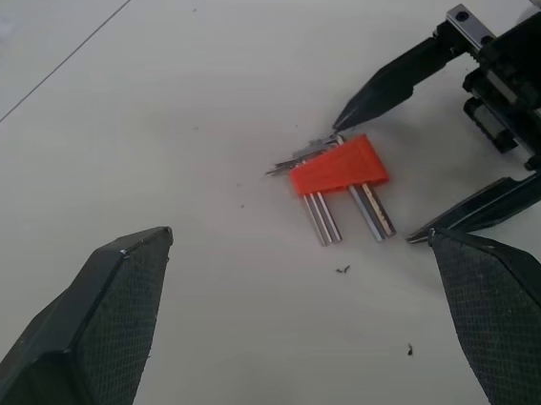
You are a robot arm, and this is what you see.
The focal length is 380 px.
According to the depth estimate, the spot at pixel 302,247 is 7.0 inches from the camera.
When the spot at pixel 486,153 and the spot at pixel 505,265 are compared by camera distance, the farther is the spot at pixel 486,153.
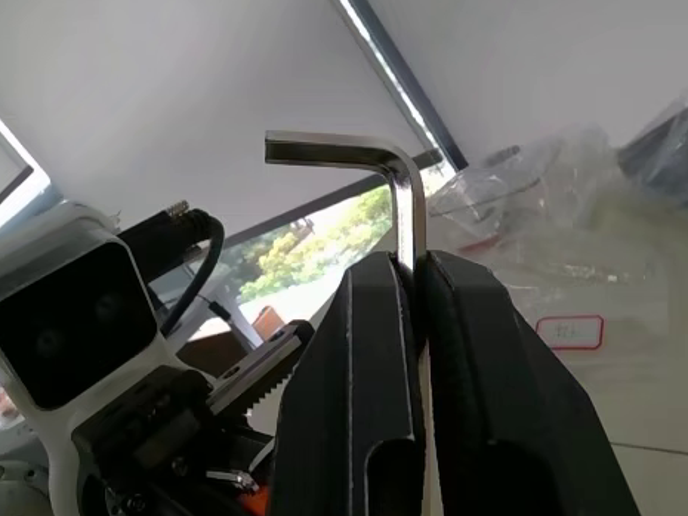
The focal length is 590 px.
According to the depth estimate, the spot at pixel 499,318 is 2.9 inches from the camera.
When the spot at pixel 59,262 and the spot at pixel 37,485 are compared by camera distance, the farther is the spot at pixel 37,485.
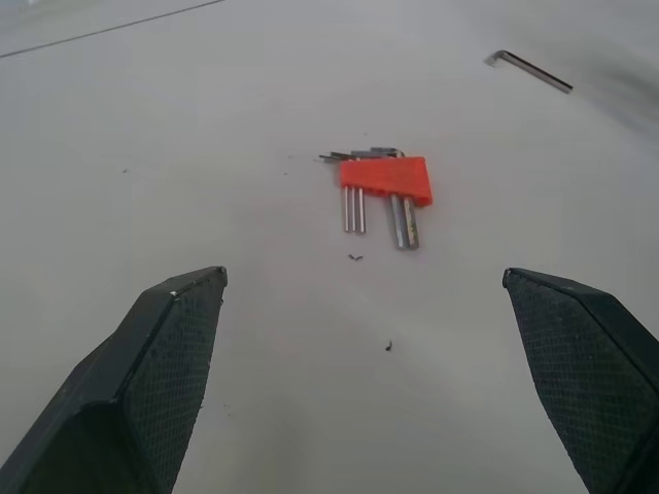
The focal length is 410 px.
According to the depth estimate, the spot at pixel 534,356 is 3.5 inches from the camera.
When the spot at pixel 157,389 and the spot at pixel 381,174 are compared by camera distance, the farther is the spot at pixel 381,174.
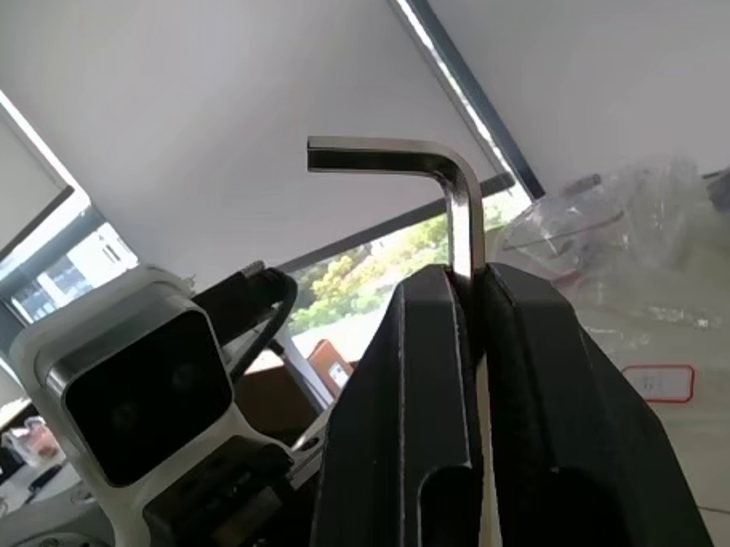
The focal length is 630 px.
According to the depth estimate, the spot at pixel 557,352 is 2.8 inches from the camera.
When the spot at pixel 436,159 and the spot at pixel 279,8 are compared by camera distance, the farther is the spot at pixel 279,8.
